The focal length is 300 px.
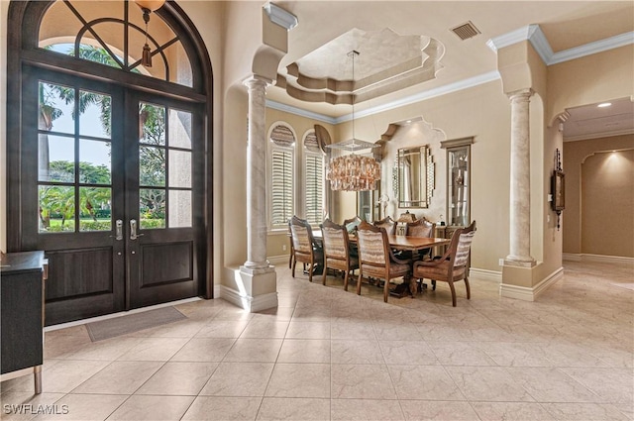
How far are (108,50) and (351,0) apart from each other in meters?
2.69

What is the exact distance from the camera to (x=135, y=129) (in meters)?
3.50

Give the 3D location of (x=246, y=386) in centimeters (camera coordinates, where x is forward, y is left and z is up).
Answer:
(207, 48, -121)

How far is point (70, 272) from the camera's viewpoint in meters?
3.10

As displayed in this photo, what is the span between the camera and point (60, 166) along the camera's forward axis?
3059 mm

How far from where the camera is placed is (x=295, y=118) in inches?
272

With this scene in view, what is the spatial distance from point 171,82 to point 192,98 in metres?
0.28

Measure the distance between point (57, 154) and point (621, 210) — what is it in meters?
10.2

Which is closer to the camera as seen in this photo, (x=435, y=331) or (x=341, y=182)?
(x=435, y=331)

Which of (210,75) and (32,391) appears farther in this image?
(210,75)

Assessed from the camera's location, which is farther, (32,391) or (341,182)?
(341,182)

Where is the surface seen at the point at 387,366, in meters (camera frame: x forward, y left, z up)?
(2.33, -0.55, -1.20)

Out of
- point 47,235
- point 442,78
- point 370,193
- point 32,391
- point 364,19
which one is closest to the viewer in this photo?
point 32,391

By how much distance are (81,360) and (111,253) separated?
1240 mm

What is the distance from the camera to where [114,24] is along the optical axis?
3.37 metres

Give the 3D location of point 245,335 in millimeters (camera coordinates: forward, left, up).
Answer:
(2896, 689, -1198)

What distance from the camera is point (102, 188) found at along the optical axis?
3303 millimetres

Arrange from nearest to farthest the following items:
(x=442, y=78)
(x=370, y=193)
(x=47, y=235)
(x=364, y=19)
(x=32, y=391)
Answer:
(x=32, y=391)
(x=47, y=235)
(x=364, y=19)
(x=442, y=78)
(x=370, y=193)

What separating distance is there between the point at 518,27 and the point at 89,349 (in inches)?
224

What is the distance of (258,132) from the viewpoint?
3.71 m

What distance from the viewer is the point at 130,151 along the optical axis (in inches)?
136

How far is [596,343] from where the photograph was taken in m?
2.76

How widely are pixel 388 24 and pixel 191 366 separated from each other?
13.4 feet
